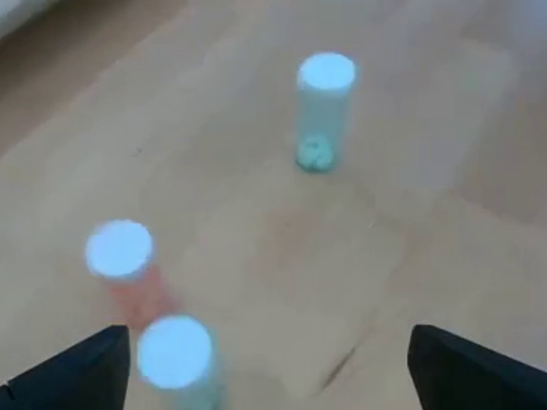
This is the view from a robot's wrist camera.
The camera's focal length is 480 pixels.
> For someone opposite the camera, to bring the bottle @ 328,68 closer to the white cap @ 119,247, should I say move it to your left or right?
Right.
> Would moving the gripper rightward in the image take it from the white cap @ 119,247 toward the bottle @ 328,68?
Yes.
